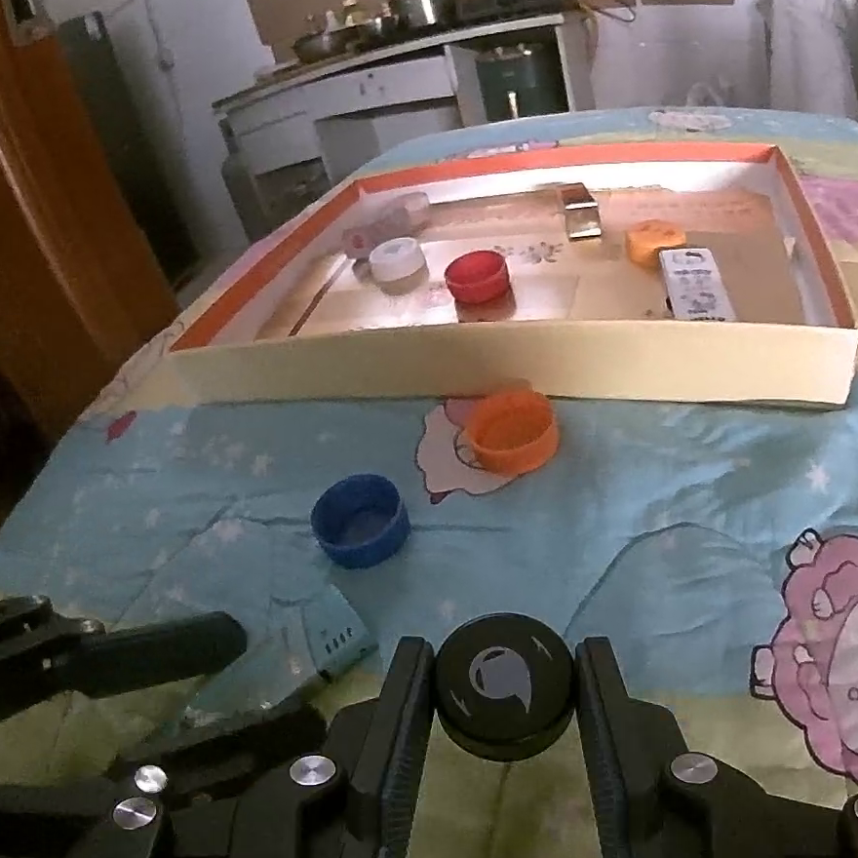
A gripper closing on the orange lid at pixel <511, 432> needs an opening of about 29mm.
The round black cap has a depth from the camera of 115mm.
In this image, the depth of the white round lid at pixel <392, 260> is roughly 300mm.
